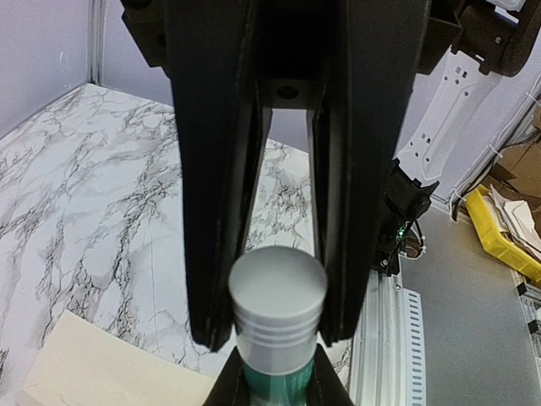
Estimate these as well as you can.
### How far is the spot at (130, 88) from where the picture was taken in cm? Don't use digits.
Sixty-three centimetres

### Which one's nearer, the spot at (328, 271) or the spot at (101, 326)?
The spot at (328, 271)

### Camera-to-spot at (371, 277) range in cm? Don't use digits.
Forty-two centimetres

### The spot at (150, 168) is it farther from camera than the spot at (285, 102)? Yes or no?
Yes

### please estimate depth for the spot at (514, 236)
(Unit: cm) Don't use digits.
Fifty-four centimetres

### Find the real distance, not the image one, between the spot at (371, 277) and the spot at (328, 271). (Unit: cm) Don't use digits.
Forty-one centimetres

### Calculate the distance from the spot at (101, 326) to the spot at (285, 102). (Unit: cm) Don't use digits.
Thirty centimetres

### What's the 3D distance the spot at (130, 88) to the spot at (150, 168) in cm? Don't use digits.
Thirty-five centimetres

